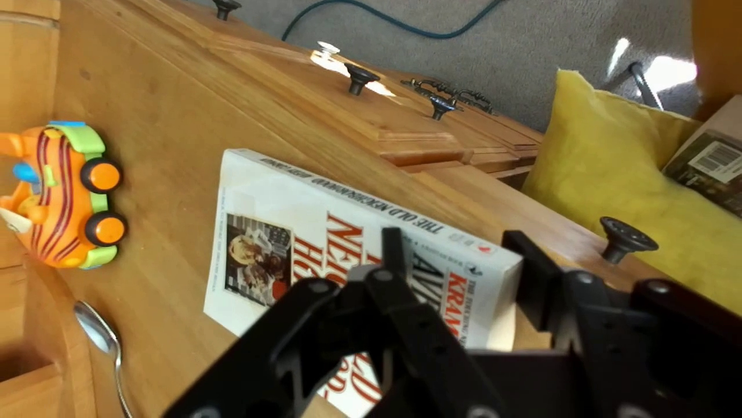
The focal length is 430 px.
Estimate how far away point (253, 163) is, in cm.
21.3
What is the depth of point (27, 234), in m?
0.330
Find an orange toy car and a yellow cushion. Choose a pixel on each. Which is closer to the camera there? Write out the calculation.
Orange toy car: pixel (63, 197), depth ≈ 33.0 cm
Yellow cushion: pixel (609, 157), depth ≈ 37.9 cm
Compare the depths: 33.0 < 37.9
Closer: orange toy car
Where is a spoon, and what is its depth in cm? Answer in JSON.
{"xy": [99, 328], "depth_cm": 38.7}
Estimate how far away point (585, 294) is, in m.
0.116
